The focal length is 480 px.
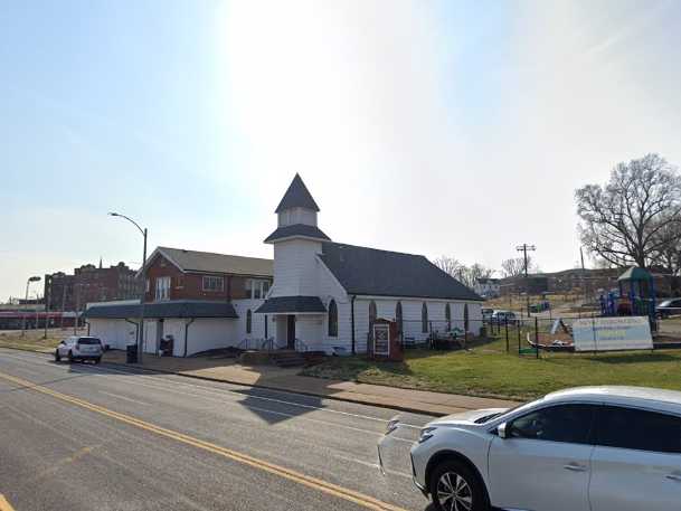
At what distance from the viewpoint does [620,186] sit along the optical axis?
64402mm

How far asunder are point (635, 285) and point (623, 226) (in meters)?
32.7

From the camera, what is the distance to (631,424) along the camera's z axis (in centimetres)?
505

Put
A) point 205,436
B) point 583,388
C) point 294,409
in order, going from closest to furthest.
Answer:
point 583,388 → point 205,436 → point 294,409

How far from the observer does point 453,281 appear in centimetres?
4658

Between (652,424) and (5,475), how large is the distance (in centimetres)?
935

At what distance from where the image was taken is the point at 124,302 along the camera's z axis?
4499 centimetres

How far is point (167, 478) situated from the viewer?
7.69 metres

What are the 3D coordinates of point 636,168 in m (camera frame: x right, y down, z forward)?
(38.72, -11.38, 63.06)

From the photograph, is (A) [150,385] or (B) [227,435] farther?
(A) [150,385]

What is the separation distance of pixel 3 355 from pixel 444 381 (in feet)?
128

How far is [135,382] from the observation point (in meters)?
21.3

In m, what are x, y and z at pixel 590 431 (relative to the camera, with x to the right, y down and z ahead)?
(2.72, 1.91, 5.25)

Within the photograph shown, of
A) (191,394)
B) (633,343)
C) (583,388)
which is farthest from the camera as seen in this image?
(633,343)

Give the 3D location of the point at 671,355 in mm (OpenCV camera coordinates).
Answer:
(15818, 4764, 23060)

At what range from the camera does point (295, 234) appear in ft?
107

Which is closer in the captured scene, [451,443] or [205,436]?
[451,443]

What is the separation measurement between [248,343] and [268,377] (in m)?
15.4

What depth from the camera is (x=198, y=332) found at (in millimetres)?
37072

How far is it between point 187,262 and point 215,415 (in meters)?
28.7

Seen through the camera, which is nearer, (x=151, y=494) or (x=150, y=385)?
(x=151, y=494)

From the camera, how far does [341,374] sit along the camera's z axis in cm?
2287

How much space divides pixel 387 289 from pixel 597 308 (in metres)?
48.4
